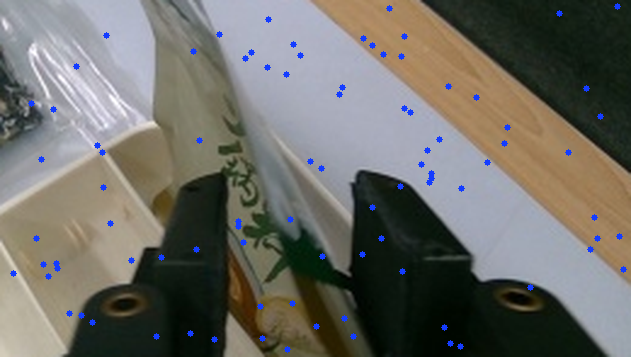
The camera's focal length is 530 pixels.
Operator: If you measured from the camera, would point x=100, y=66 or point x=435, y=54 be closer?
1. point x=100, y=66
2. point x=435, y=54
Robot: 1.
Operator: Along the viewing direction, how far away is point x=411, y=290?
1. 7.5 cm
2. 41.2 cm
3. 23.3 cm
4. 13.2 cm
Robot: 1.
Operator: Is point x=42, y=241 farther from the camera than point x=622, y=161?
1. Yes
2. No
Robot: 2.
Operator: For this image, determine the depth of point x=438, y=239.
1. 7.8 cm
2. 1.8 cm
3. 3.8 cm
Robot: 1.
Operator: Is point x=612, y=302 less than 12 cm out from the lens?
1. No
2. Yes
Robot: 1.
